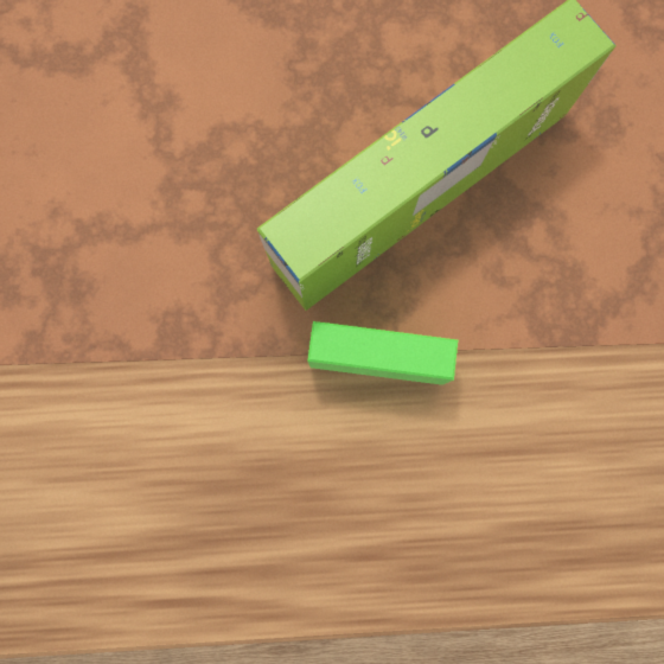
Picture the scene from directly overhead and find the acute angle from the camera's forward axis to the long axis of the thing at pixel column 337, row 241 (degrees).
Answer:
approx. 55°
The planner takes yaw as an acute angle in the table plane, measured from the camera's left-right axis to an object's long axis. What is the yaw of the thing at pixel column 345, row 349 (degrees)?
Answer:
approx. 7°
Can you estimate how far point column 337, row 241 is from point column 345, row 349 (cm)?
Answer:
approx. 4.1 centimetres
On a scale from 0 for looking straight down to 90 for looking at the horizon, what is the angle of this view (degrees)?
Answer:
approx. 8°
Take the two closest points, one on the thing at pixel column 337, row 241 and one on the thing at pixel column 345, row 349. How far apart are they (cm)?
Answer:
approx. 0.9 centimetres
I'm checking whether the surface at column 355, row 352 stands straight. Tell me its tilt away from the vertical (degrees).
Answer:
approx. 90°
